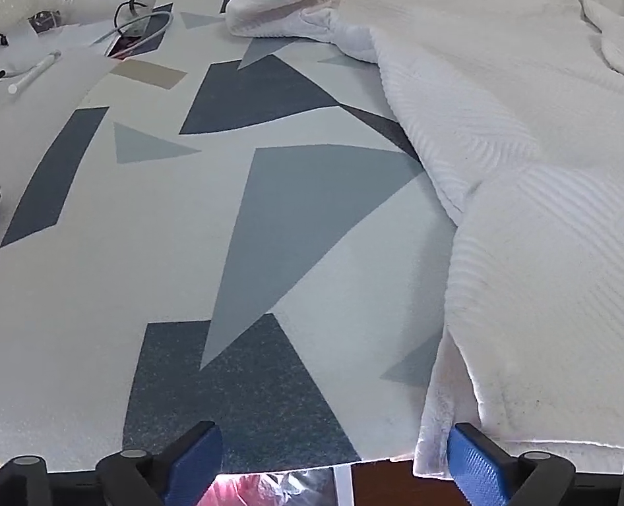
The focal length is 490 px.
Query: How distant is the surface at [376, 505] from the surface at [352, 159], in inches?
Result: 26.8 in
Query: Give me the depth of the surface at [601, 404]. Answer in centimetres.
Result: 14.8 cm
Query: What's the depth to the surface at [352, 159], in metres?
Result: 0.283 m
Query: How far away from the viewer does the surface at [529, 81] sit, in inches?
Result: 14.7 in
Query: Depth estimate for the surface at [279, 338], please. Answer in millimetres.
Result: 197 mm
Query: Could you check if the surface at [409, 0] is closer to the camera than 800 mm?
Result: yes
